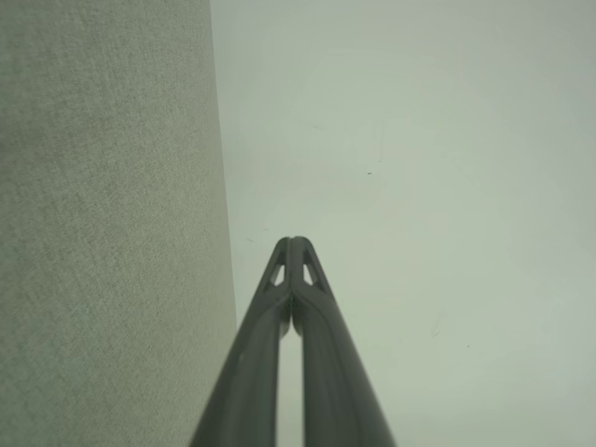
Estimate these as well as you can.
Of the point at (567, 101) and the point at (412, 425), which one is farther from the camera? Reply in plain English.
Between the point at (412, 425) and the point at (567, 101), the object deeper in the scene is the point at (412, 425).
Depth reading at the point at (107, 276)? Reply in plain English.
In camera coordinates, the point at (107, 276) has a depth of 14 centimetres.
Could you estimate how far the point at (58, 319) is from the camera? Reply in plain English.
The distance between the lens and the point at (58, 319) is 12 centimetres.
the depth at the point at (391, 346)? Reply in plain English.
The distance from the camera to the point at (391, 346) is 76 centimetres.
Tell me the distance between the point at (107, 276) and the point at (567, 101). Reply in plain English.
The point at (107, 276) and the point at (567, 101) sit about 65 centimetres from each other.
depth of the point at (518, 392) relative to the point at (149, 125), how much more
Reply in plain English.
Measured from the camera, the point at (518, 392) sits behind the point at (149, 125) by 64 centimetres.
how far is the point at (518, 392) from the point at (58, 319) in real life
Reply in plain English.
The distance separating the point at (58, 319) and the point at (518, 392) is roughly 104 centimetres.
